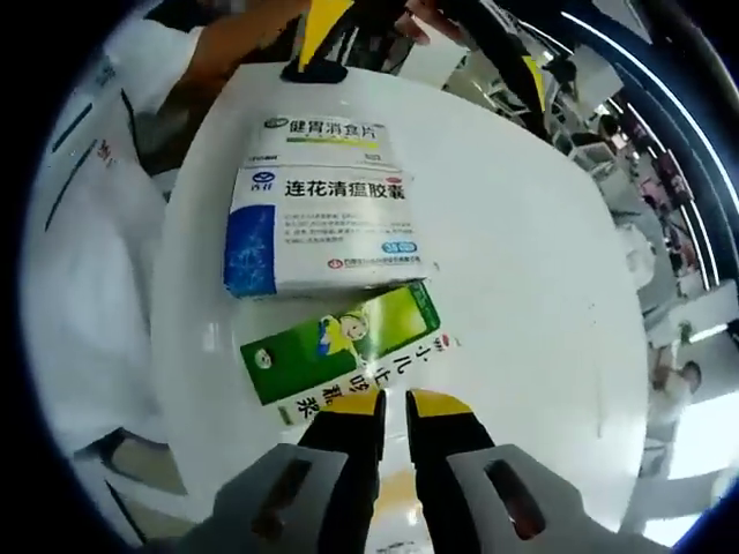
(1) How far off is the surface at 524,341 from whoever took this picture (cm)? Round it. Don't use digits.
Solution: Twenty-five centimetres
(2) How far off is the surface at 419,401 from whoever took this picture (cm)? Round it. Don't use digits.
Solution: Ten centimetres
(3) How far off is the surface at 386,151 from whoever took this picture (cm)? Round it. Don't use digits.
Solution: Seventeen centimetres
(4) How far off is the surface at 320,341 from whoever took this picture (cm)? Round it. Don't use digits.
Solution: Twelve centimetres
(5) How far off is the surface at 506,472 from whoever took this picture (cm)? Round it. Don't use digits.
Solution: Four centimetres
